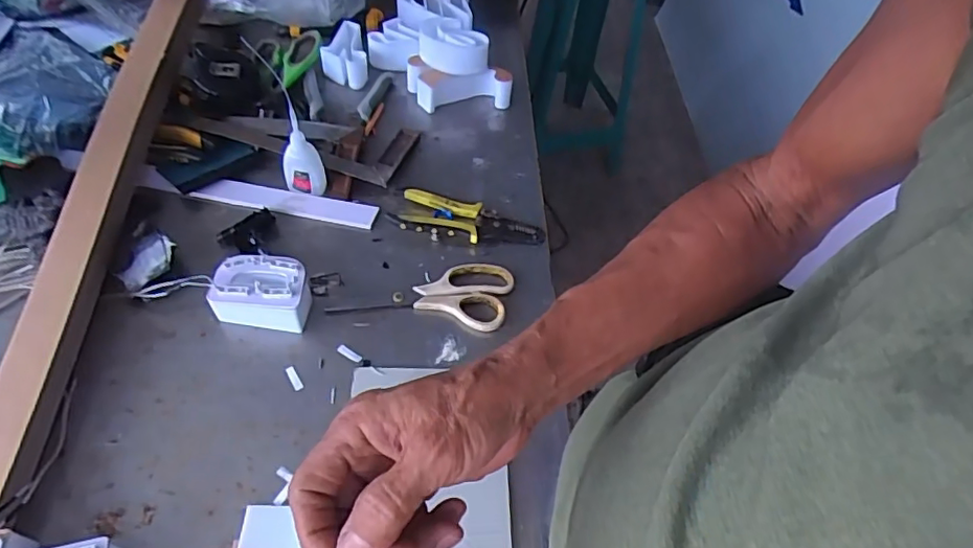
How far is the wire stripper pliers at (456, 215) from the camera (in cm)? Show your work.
Edges: (406, 210), (543, 241)
Actual size across the view ≈ 15.8 cm
Size in pixels = √((543 − 406)² + (241 − 210)²) = 140 px
Focal length ≈ 580 px
Distance from the camera = focal length × actual size / size in pixels = 580 × 15.8 / 140 = 65.5 cm
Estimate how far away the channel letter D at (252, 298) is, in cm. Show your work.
Edges: (206, 295), (311, 295)
Actual size across the view ≈ 10.1 cm
Size in pixels = 311 − 206 = 105 px
Distance from the camera = focal length × actual size / size in pixels = 580 × 10.1 / 105 = 55.8 cm
